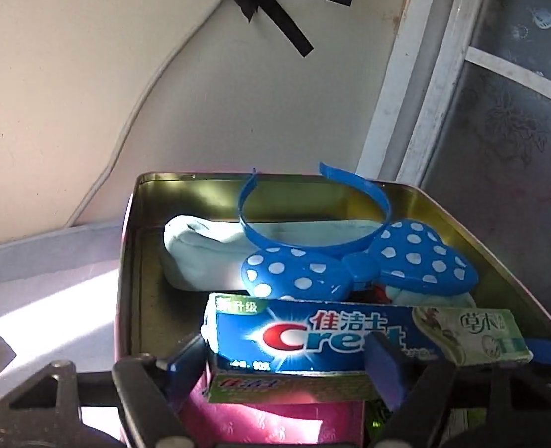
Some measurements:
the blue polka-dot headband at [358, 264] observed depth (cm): 23
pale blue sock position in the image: [199, 252]
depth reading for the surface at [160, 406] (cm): 7
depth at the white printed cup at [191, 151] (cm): Not in frame.
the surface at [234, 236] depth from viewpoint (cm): 28
